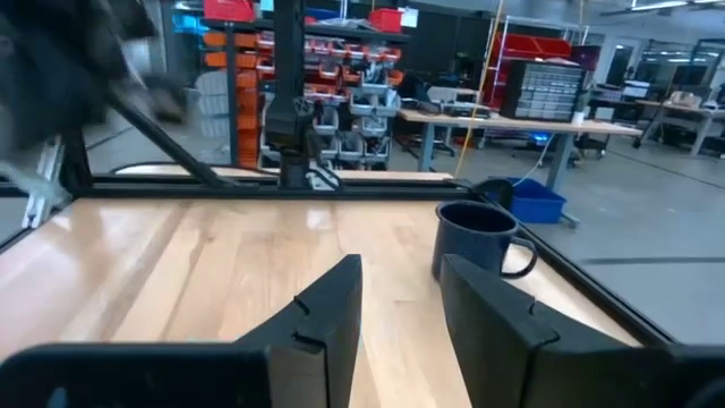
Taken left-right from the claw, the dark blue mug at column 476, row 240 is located 11.7 centimeters to the right.
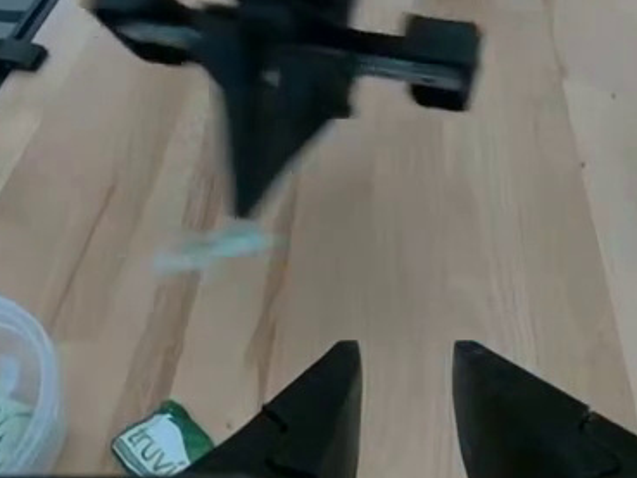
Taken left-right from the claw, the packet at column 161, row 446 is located 9.8 centimeters to the left.
